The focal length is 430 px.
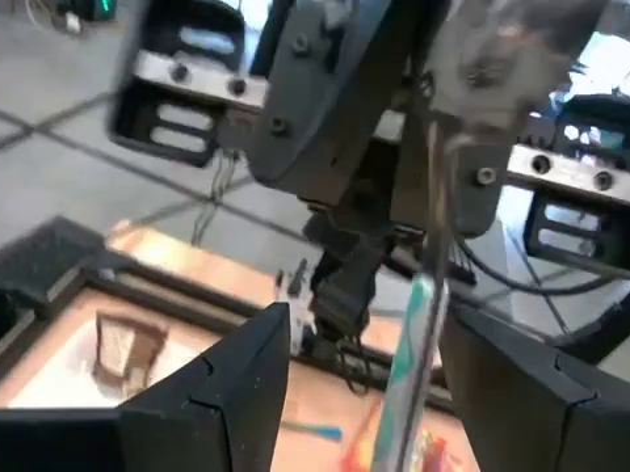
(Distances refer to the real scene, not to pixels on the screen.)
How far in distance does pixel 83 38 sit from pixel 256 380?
15.350 ft

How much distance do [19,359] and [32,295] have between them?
80 mm

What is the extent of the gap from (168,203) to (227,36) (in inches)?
91.80

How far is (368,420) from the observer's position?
626mm

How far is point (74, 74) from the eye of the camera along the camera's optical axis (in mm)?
3203

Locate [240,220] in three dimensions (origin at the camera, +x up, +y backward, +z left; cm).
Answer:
(8.6, -245.6, 42.6)

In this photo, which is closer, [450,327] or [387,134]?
[450,327]

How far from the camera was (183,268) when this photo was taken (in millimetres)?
730

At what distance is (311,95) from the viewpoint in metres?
0.121

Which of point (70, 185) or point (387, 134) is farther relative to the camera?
point (70, 185)

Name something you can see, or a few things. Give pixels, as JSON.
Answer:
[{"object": "teal handle", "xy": [408, 346]}]

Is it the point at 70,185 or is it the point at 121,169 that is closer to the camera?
the point at 70,185

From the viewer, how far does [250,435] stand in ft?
0.230

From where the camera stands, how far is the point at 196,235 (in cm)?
220.9

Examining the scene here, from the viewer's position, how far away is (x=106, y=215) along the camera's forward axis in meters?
2.081

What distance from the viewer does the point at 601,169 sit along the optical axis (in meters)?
0.134

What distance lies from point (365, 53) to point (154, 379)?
512 mm

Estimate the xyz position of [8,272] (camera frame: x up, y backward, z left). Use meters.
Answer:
(-0.078, -0.914, 0.660)
